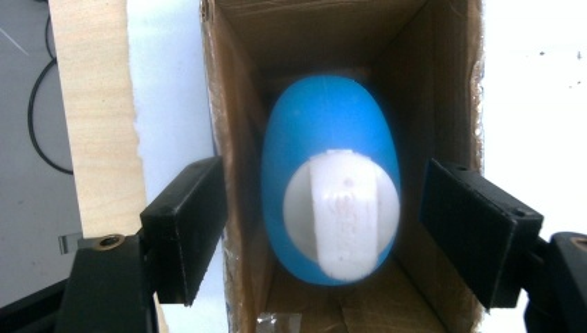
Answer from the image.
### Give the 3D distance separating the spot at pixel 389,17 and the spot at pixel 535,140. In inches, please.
8.5 inches

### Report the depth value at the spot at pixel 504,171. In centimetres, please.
27.0 centimetres

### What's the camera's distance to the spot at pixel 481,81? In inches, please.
4.3 inches

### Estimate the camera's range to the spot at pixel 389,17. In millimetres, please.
145 millimetres

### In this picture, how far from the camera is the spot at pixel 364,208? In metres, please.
0.075 metres

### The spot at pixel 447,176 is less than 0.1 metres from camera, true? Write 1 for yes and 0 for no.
1

